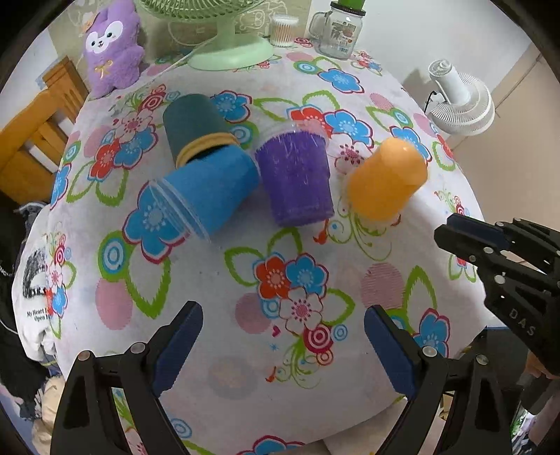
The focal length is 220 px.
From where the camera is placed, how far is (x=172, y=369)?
7.1cm

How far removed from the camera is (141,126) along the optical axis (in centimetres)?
23.0

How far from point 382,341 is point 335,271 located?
4.68 inches

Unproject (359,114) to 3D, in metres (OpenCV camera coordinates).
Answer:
(0.120, -0.199, 0.272)

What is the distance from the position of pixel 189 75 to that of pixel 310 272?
0.383 m

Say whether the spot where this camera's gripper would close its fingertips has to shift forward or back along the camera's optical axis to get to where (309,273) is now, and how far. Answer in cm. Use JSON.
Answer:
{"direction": "forward", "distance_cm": 7.2}

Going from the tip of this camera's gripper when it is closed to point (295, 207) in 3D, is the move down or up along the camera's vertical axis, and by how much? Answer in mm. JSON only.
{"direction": "up", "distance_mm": 63}

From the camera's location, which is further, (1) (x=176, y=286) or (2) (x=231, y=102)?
(2) (x=231, y=102)

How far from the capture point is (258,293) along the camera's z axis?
19.2 cm

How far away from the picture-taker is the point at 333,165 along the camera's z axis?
0.778 feet

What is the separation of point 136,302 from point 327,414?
22.7 cm

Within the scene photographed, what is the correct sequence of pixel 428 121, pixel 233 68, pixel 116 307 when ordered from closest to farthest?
1. pixel 116 307
2. pixel 233 68
3. pixel 428 121

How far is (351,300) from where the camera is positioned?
0.654 feet

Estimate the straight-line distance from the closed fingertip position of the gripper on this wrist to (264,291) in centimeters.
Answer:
6.5

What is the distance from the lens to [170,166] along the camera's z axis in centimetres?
21.7

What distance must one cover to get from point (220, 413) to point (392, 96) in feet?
1.828

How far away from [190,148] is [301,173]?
0.099m

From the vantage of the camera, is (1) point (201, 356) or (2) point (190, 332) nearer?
(2) point (190, 332)

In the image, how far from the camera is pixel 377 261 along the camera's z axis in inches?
8.37

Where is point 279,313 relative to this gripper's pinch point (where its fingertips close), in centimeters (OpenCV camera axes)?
(-0.2, 2.9, 5.9)

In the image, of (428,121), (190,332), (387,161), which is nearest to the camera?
(190,332)

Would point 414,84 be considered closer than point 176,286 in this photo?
No

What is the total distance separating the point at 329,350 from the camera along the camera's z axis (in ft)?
0.606

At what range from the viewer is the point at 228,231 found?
0.204 m

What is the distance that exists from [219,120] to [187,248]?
0.135m

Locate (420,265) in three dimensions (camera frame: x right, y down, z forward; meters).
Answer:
(0.166, 0.026, 0.217)

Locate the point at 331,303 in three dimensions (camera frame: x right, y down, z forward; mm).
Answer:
(48, 57, 197)
